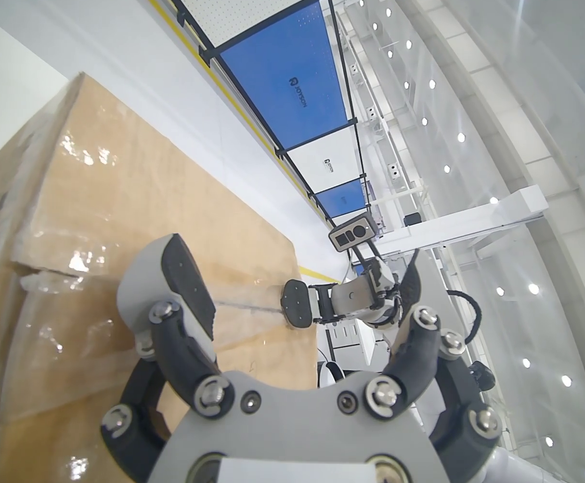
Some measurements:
Along the camera's viewing axis, pixel column 191, row 13 is 1.6 m out.
From the camera, pixel column 433, row 79 is more distant than pixel column 255, row 46 by 5.2 m.
The distance between the camera and pixel column 472, row 127 comes out to 6.7 m.
Between pixel column 70, row 100 and pixel column 474, row 103, the lens is nearest to pixel column 70, row 100.
From the viewpoint of this photo, pixel column 459, row 193 is 7.5 m away.
